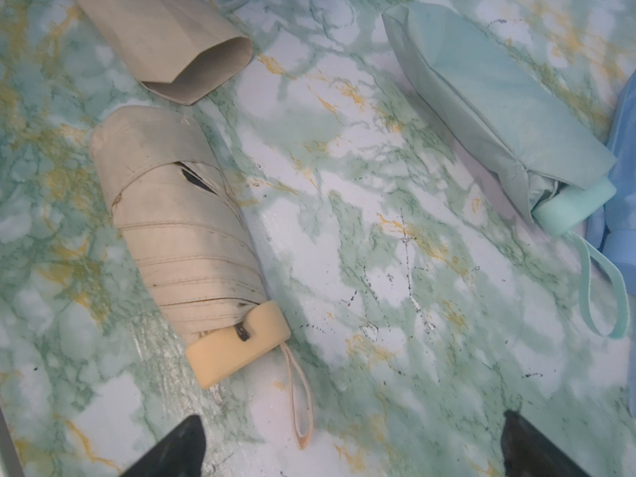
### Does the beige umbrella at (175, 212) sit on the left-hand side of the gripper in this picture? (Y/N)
Y

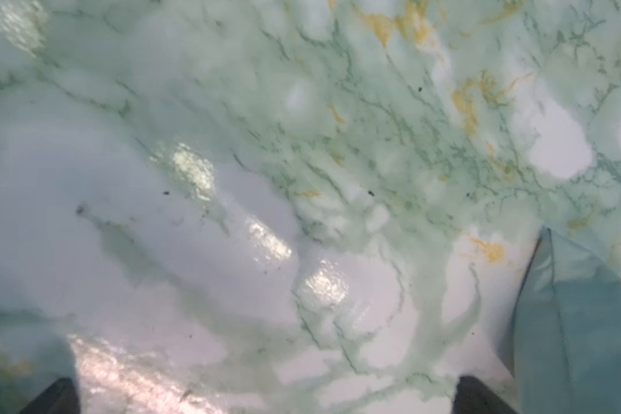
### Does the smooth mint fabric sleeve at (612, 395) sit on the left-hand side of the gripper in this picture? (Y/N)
N

